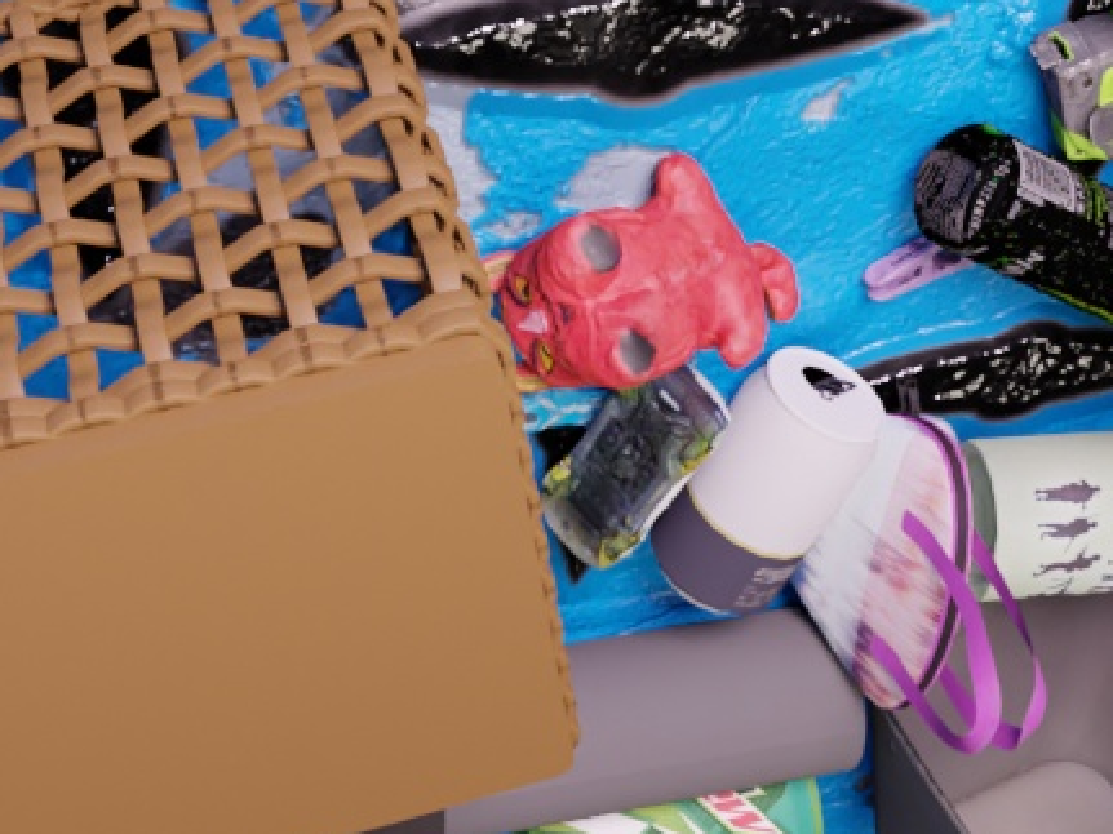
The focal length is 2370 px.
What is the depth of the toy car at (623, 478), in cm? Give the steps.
Opposite edges: (701, 374), (562, 548)
True size ≈ 9.4 cm
Size in pixels = sqrt((701 - 562)^2 + (548 - 374)^2) = 223 px
Depth = focal length * true size / size in pixels = 2370 * 9.4 / 223 = 99.9 cm
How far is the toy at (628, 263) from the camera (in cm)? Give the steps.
Opposite edges: (539, 383), (765, 242)
True size ≈ 10.6 cm
Size in pixels = sqrt((765 - 539)^2 + (383 - 242)^2) = 266 px
Depth = focal length * true size / size in pixels = 2370 * 10.6 / 266 = 94.4 cm
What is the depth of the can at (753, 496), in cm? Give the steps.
Opposite edges: (845, 364), (688, 601)
True size ≈ 12.4 cm
Size in pixels = sqrt((845 - 688)^2 + (601 - 364)^2) = 284 px
Depth = focal length * true size / size in pixels = 2370 * 12.4 / 284 = 103.5 cm
